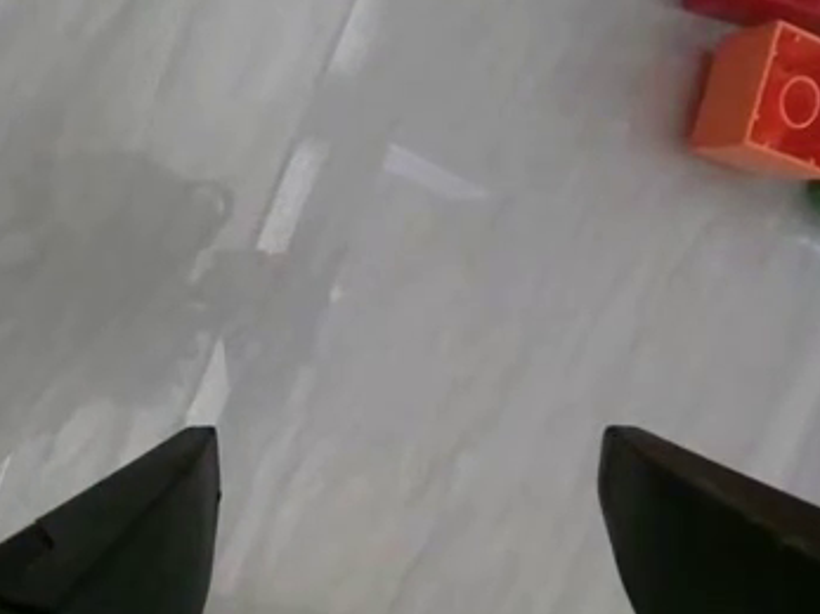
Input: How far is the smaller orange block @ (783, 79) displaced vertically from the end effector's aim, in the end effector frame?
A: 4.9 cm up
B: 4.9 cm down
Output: A
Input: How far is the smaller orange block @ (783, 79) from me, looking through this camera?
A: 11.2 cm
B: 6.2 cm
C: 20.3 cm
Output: C
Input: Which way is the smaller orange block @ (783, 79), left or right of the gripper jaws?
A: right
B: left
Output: A
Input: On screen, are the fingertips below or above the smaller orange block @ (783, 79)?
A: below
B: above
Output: A
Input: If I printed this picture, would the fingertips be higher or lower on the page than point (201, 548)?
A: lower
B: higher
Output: B
